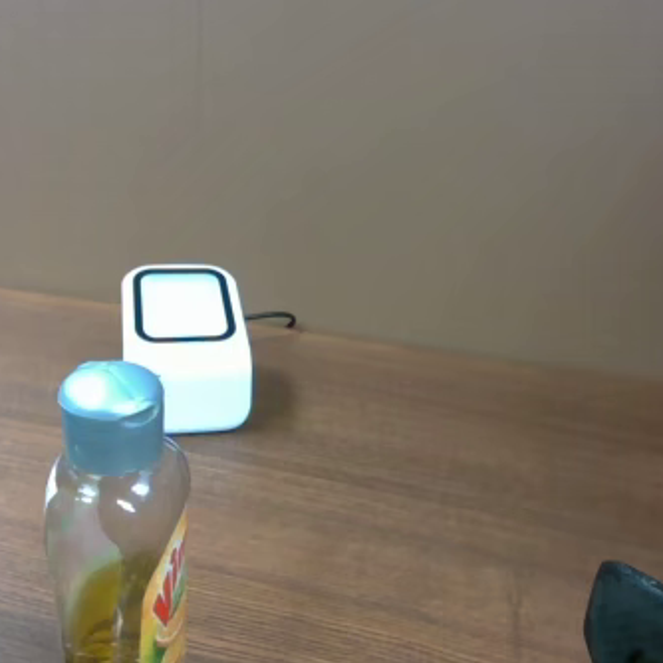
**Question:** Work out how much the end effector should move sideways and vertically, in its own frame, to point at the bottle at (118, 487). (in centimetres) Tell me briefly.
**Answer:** Move 4.9 centimetres left and 4.7 centimetres down.

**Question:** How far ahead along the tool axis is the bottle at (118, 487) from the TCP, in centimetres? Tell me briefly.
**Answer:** 9.0 centimetres in the pointing direction.

